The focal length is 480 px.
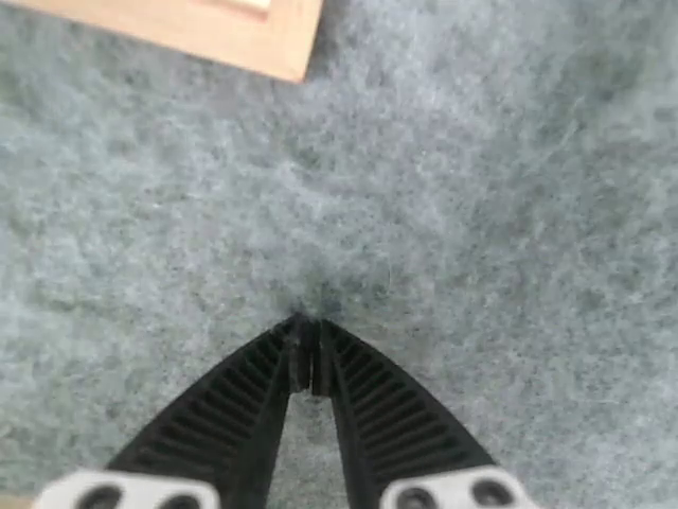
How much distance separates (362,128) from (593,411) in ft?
0.33

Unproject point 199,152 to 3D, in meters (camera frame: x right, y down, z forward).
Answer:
(-0.033, -0.022, 0.104)

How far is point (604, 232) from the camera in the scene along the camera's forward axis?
11.7 cm

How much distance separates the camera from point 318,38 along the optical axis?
0.10 metres

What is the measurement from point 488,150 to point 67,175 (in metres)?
0.09

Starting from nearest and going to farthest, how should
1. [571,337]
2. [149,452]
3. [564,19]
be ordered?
[149,452]
[564,19]
[571,337]

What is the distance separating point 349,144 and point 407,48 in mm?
23

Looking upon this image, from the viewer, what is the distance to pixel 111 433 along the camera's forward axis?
123 mm

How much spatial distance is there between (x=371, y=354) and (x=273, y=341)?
0.075ft

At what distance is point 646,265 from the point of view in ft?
0.39

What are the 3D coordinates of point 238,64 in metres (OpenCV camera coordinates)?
(-0.021, -0.037, 0.093)

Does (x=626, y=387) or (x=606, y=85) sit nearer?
(x=606, y=85)

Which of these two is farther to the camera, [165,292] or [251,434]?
[165,292]

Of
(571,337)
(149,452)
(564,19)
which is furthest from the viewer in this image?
(571,337)

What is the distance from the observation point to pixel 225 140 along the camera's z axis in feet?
0.34

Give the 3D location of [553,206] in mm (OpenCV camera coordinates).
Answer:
(48, -12, 114)

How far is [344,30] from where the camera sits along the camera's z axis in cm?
10.0

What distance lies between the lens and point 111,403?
12.1cm

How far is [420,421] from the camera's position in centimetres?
9.0

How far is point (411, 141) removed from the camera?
10.7 cm

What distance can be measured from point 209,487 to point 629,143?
0.366ft

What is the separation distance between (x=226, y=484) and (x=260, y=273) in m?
0.05

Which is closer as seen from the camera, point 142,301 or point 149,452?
point 149,452
